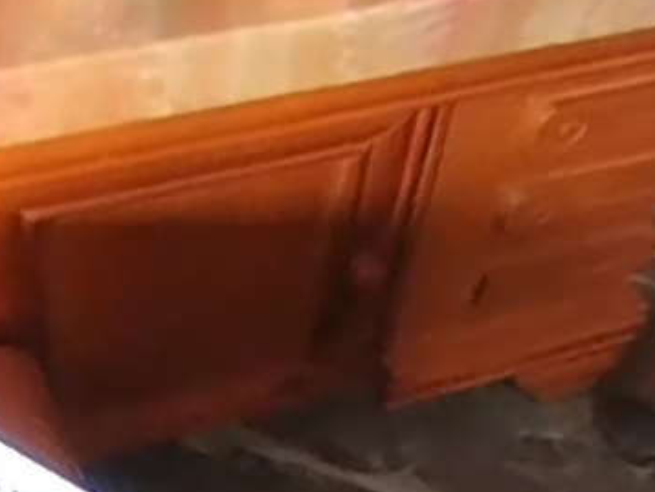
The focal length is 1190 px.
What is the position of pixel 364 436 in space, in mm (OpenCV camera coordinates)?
(33, 171, 1092)

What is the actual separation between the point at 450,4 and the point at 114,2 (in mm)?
191

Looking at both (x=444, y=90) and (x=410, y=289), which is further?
(x=410, y=289)

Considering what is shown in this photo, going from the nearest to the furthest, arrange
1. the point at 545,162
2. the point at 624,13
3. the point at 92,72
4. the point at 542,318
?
the point at 92,72 → the point at 624,13 → the point at 545,162 → the point at 542,318

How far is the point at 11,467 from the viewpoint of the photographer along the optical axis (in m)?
0.597

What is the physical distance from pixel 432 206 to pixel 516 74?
0.147 meters

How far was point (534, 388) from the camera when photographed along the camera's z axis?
1100mm

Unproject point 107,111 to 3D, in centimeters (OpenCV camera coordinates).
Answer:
(-12.0, -7.4, 64.3)

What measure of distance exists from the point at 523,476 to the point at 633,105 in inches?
14.35

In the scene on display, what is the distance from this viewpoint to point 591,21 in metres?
0.742

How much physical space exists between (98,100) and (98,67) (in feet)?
0.077

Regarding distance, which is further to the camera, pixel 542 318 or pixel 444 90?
pixel 542 318

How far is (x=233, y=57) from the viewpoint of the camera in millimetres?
655

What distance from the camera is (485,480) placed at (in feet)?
3.559

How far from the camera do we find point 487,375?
1.067m

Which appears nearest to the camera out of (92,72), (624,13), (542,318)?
(92,72)

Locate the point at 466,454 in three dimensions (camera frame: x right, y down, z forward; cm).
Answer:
(12.5, 18.6, 108.9)

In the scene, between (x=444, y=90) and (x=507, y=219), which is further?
(x=507, y=219)

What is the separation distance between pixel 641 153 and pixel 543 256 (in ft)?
0.385

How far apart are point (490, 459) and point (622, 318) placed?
17.4cm

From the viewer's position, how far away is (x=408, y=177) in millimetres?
844

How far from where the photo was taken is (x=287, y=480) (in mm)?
1091

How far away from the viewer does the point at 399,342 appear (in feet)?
3.283
